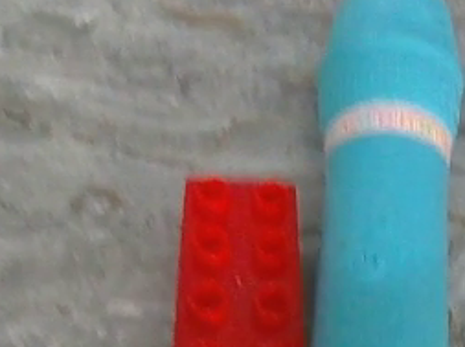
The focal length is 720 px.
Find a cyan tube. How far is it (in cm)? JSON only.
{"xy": [379, 278], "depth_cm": 17.0}
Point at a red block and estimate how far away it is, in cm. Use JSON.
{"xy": [238, 302], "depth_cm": 17.7}
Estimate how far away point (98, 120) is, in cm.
23.5
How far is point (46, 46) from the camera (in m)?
0.253
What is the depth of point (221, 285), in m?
0.180
